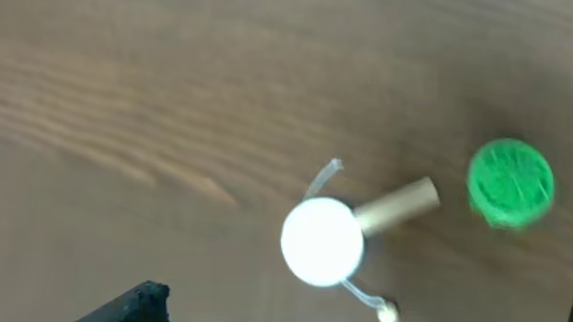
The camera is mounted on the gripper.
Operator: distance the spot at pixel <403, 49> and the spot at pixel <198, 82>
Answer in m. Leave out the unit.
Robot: 0.156
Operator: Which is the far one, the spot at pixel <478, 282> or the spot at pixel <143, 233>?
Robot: spot at pixel <143, 233>
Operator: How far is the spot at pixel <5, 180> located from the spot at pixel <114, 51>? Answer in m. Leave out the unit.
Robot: 0.120
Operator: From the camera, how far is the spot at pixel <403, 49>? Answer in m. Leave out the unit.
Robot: 0.368
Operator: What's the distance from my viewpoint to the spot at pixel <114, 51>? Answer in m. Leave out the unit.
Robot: 0.410
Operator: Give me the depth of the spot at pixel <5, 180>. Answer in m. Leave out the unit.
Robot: 0.379
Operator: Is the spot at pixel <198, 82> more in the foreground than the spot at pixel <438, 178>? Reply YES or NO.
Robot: NO
